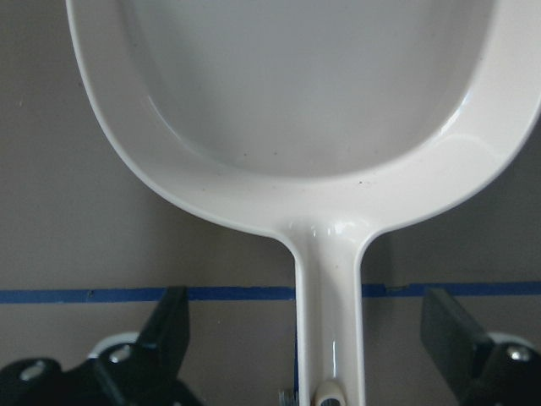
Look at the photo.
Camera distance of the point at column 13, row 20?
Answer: ~8.5 inches
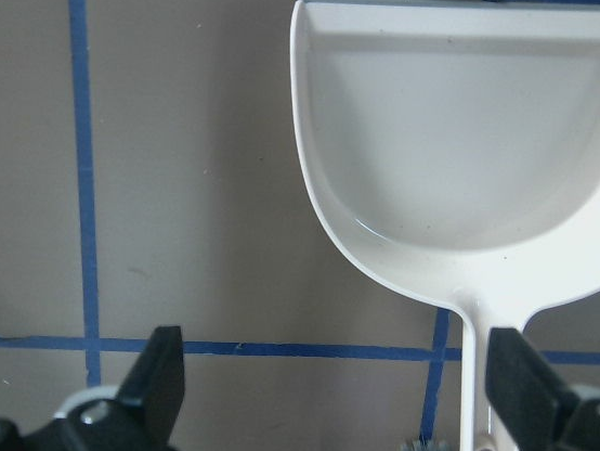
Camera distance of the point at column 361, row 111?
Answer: ~12.3 inches
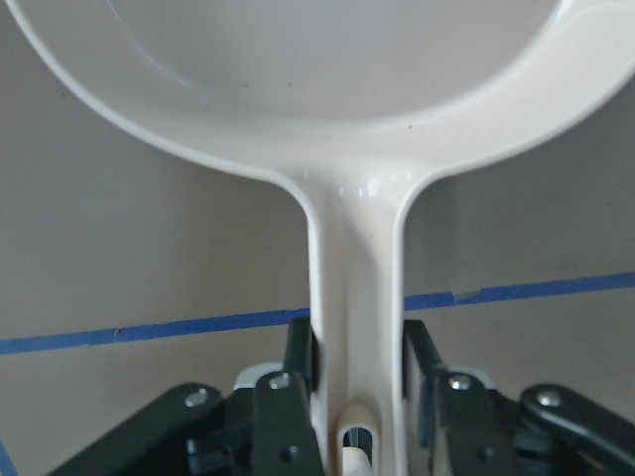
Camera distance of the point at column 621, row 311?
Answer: ~10.6 inches
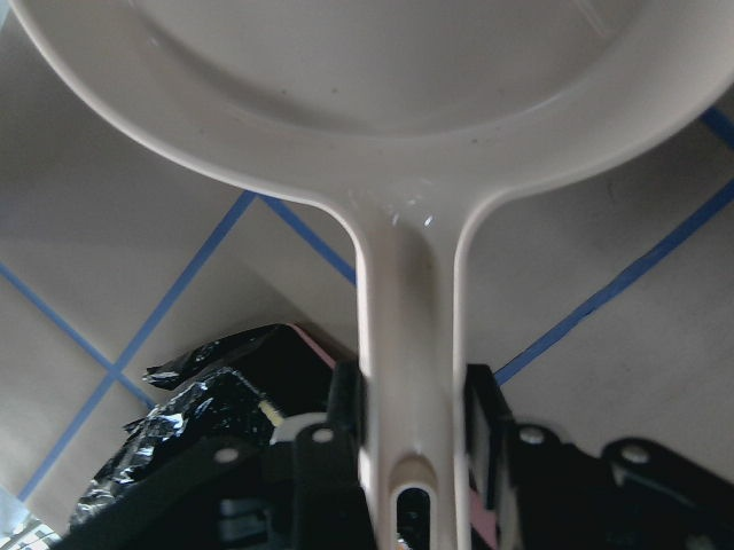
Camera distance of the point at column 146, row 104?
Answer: ~6.2 inches
